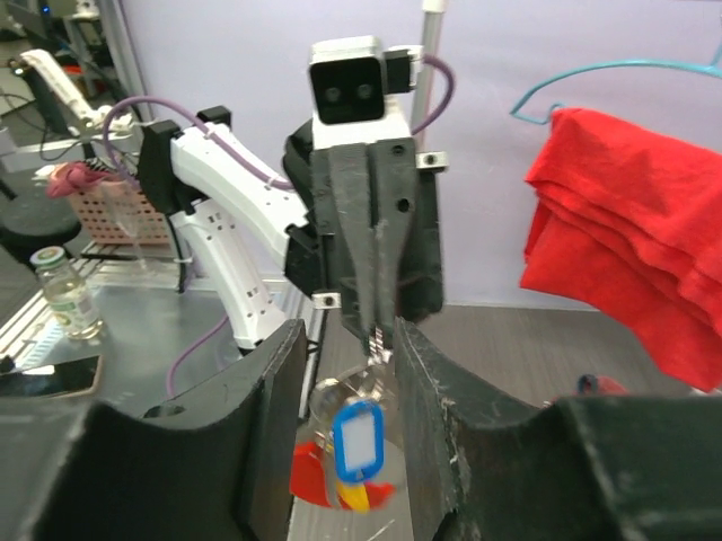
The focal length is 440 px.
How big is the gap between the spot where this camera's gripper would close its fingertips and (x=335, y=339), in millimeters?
649

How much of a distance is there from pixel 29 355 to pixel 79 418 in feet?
2.96

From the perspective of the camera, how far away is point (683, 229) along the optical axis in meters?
0.47

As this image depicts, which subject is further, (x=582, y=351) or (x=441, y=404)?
(x=582, y=351)

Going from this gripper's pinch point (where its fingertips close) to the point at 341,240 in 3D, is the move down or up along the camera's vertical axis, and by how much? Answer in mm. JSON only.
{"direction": "up", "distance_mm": 37}

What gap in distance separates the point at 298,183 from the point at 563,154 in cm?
38.3

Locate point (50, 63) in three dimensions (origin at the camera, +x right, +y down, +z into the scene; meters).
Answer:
(-0.785, -0.546, 1.129)

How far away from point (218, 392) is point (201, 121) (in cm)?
44.9

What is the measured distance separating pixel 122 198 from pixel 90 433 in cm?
97.0

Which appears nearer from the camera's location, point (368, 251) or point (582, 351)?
point (368, 251)

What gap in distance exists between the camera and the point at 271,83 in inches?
27.56

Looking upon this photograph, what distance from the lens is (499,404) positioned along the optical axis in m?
0.08

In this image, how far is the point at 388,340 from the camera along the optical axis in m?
0.18

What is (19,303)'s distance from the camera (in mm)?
862

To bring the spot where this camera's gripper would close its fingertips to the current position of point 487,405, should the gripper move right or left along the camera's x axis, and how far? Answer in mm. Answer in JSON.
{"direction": "right", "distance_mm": 25}

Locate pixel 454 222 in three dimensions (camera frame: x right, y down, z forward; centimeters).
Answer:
(18.4, -9.8, 82.4)

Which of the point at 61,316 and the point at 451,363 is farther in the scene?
the point at 61,316

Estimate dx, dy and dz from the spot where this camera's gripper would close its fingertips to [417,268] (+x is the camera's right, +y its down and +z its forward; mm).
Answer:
(37, -22, 99)

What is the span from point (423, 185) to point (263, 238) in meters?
0.20

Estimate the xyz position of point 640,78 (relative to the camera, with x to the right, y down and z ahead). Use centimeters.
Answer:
(42.3, -29.2, 64.9)

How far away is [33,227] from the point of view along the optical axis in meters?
1.41

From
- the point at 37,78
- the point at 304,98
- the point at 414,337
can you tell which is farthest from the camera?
the point at 37,78

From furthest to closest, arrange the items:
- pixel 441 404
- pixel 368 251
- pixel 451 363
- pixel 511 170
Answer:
1. pixel 511 170
2. pixel 368 251
3. pixel 451 363
4. pixel 441 404

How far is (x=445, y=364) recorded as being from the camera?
0.10 meters

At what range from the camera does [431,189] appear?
0.26 metres

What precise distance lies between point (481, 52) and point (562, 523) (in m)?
0.73

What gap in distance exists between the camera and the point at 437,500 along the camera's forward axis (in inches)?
2.67
